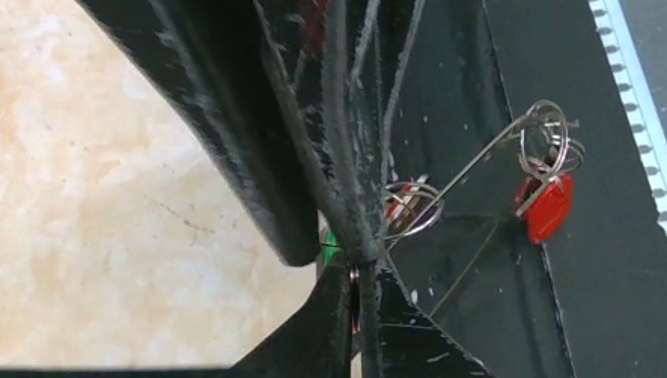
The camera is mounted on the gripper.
quick check: the surface at x=70, y=44 or the red-tagged key at x=544, y=207 closer to cam?
red-tagged key at x=544, y=207
Of the two, the surface at x=595, y=276 and the surface at x=26, y=298, which one is farther back?
surface at x=26, y=298
closest to cam between the surface at x=505, y=351 and the surface at x=325, y=33?
surface at x=325, y=33
